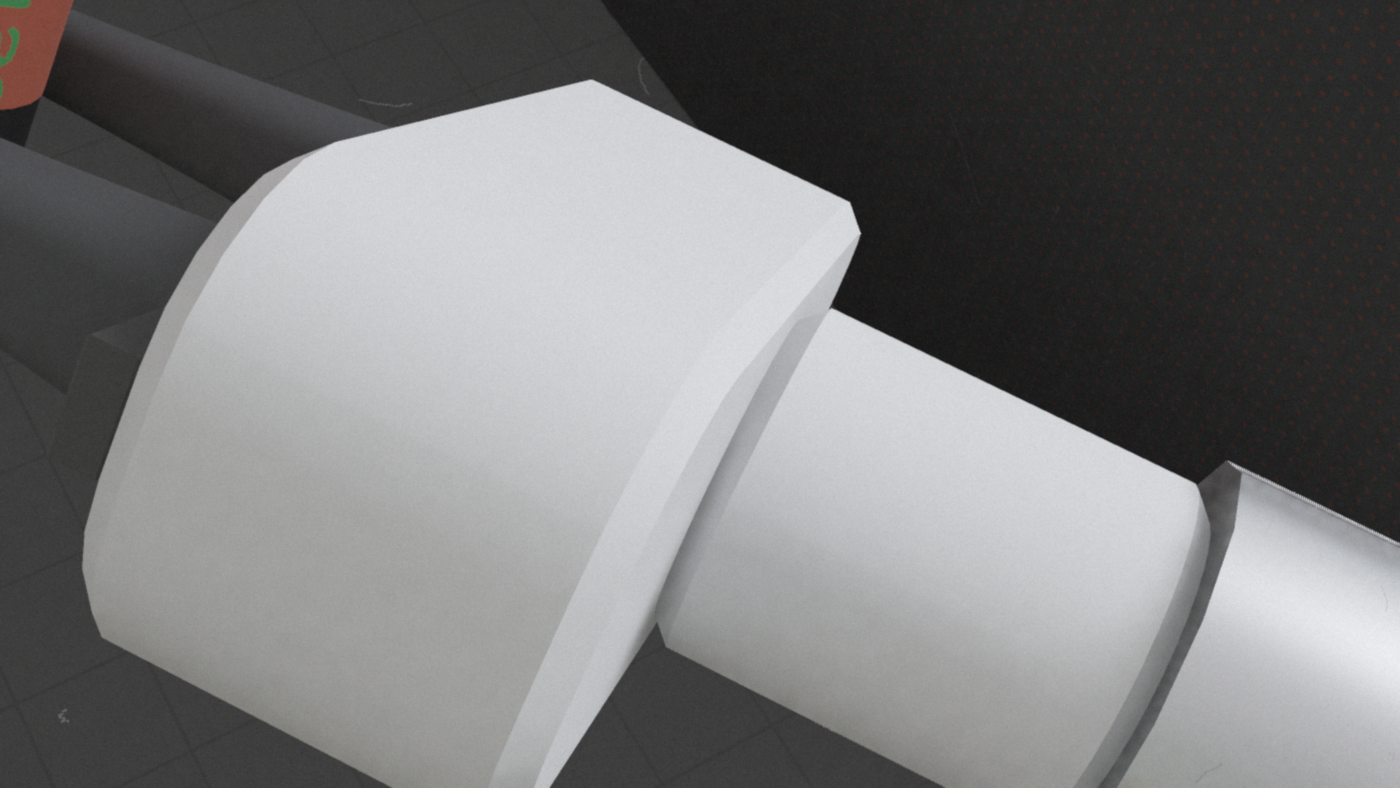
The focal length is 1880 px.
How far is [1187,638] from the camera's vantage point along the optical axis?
0.203 metres

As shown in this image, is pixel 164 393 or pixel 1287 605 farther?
pixel 1287 605

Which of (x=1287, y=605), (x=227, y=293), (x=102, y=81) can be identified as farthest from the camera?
(x=102, y=81)

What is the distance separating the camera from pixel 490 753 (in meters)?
0.167

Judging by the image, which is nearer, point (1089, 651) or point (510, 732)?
point (510, 732)

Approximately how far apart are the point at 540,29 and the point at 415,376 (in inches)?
23.82

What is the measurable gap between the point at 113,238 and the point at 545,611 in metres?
0.062

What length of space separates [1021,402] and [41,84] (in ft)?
0.437

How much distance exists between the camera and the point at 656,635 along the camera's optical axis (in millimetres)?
608

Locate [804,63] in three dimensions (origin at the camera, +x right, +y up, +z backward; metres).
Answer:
(0.060, 0.191, -1.083)

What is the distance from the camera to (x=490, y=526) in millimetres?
162

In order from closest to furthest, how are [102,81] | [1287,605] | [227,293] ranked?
[227,293] < [1287,605] < [102,81]

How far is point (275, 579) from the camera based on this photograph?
0.167 meters

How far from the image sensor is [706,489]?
0.690 ft

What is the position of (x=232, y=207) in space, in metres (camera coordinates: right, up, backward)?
(-0.043, 0.017, -0.171)

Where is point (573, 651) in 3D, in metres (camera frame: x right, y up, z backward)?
(-0.011, -0.023, -0.165)

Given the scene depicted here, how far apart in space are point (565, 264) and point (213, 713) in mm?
442

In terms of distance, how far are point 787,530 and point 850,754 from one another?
1.309 ft

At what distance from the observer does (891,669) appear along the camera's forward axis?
0.683 feet

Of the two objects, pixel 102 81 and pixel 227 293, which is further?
pixel 102 81

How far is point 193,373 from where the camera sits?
164 mm

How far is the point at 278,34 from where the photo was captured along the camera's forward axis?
73.6 centimetres
